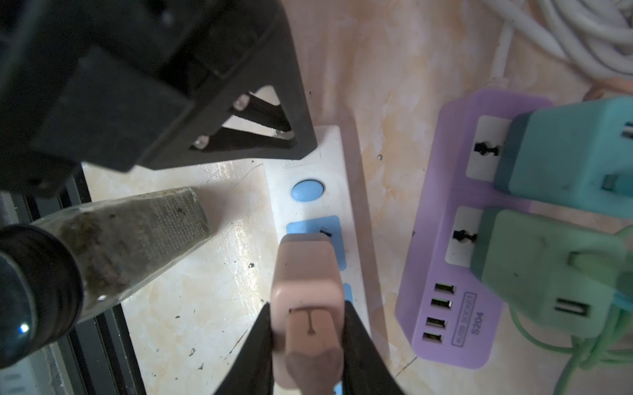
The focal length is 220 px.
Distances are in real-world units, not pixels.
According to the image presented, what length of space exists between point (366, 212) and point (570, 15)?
150mm

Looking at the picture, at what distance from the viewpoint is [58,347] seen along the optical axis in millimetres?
193

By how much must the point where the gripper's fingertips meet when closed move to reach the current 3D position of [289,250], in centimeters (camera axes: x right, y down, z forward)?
(-0.6, -2.5, 0.1)

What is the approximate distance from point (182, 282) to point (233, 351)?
0.069m

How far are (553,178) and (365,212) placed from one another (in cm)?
9.6

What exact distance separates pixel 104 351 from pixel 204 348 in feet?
0.291

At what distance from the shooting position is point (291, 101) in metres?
0.082

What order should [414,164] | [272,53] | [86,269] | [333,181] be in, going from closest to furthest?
[272,53]
[86,269]
[333,181]
[414,164]

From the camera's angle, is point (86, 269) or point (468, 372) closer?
point (86, 269)

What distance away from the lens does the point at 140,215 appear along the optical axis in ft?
0.380

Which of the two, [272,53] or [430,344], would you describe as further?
[430,344]

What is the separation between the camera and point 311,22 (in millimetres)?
154

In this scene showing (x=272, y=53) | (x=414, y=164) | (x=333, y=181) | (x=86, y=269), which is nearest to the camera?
(x=272, y=53)

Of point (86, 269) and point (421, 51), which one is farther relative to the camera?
point (421, 51)

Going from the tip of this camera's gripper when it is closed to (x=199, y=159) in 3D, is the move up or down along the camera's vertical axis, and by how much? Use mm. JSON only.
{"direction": "up", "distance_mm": 61}

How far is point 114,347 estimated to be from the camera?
0.622 ft

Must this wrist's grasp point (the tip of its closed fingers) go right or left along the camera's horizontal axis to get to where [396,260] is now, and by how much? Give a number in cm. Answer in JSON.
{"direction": "right", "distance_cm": 6.8}

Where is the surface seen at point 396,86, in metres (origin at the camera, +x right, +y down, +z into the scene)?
(0.062, -0.067, 0.155)

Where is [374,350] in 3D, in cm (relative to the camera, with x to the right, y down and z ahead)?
(2.0, 4.6, 6.7)

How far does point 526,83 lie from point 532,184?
0.089 metres

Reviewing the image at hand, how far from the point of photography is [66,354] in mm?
193

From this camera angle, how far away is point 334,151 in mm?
133

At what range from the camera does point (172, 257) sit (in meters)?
0.126

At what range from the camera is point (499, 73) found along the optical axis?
0.457 ft

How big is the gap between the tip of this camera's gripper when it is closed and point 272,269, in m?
0.085

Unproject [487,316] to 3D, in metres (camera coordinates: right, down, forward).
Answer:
(0.111, 0.074, 0.136)
